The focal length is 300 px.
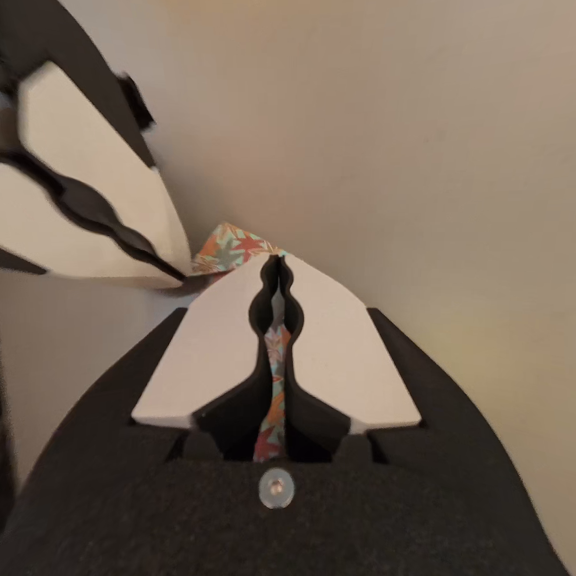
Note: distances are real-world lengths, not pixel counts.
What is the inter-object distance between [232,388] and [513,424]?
140 mm

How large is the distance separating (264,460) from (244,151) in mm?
169

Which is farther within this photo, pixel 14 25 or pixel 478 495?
pixel 14 25

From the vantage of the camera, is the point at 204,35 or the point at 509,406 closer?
the point at 509,406

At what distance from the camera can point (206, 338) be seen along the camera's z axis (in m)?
0.082

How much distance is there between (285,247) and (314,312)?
3.01 inches

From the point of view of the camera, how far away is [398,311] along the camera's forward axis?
0.151 metres

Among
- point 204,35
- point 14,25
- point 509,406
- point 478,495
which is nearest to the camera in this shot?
point 478,495

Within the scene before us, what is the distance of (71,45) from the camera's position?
92mm

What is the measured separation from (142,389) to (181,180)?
14.2 centimetres

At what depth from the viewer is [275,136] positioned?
0.562ft

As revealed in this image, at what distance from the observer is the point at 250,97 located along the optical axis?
0.176 m

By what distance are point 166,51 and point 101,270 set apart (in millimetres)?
160

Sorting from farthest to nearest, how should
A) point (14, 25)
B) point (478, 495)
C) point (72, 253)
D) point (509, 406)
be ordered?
point (509, 406) > point (72, 253) > point (14, 25) > point (478, 495)

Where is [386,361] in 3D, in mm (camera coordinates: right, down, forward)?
(25, 19, 78)

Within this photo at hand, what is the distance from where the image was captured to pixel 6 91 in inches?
3.85

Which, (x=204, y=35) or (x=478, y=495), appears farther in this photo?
(x=204, y=35)

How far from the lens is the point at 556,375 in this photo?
0.139m

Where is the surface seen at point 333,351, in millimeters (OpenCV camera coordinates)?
(12, 17, 80)

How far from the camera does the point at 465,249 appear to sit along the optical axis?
0.495 ft

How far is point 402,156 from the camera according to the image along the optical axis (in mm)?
161

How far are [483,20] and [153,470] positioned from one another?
0.816ft

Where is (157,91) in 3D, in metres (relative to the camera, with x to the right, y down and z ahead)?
(-0.083, -0.125, 0.185)
